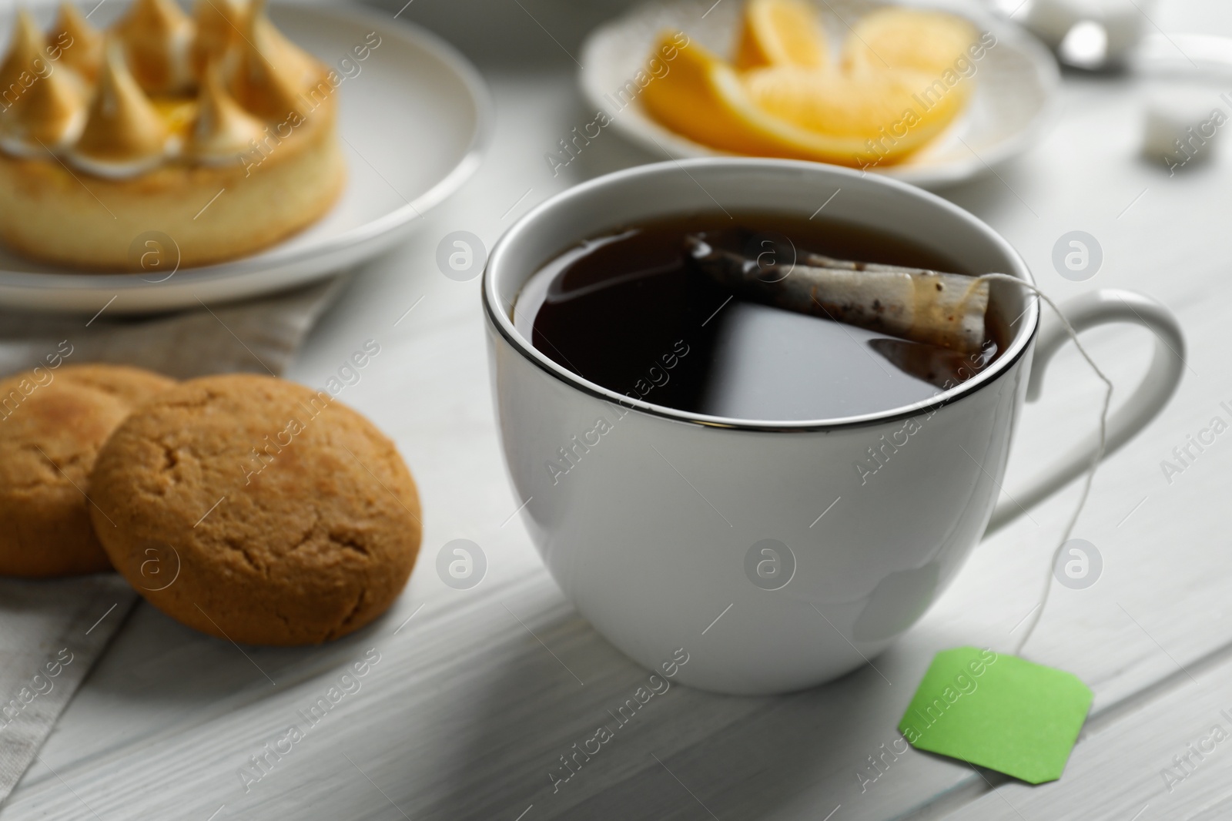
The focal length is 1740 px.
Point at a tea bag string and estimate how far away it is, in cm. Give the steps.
Location: (1094, 459)
Endpoints: (1020, 651), (1039, 289)
Apparent size = sqrt((1039 - 1020)^2 + (651 - 289)^2) = 362 px
Real size ≈ 6.1 cm
Distance = focal length * real size / apparent size = 1740 * 6.1 / 362 = 29.3 cm
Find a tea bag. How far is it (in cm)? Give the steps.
Location: (858, 293)
Endpoints: (685, 252), (983, 318)
Apparent size = sqrt((983 - 685)^2 + (318 - 252)^2) = 305 px
Real size ≈ 5.1 cm
Distance = focal length * real size / apparent size = 1740 * 5.1 / 305 = 29.1 cm
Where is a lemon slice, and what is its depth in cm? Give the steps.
Location: (763, 129)
Endpoints: (647, 86), (923, 141)
Apparent size = sqrt((923 - 647)^2 + (141 - 86)^2) = 281 px
Real size ≈ 7.0 cm
Distance = focal length * real size / apparent size = 1740 * 7.0 / 281 = 43.3 cm
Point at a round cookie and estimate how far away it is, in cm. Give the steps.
Location: (256, 509)
Endpoints: (96, 467), (416, 551)
Apparent size = sqrt((416 - 96)^2 + (551 - 467)^2) = 331 px
Real size ≈ 5.7 cm
Distance = focal length * real size / apparent size = 1740 * 5.7 / 331 = 30.0 cm
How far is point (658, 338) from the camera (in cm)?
29.2
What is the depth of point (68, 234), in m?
0.393
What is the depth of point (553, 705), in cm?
29.3
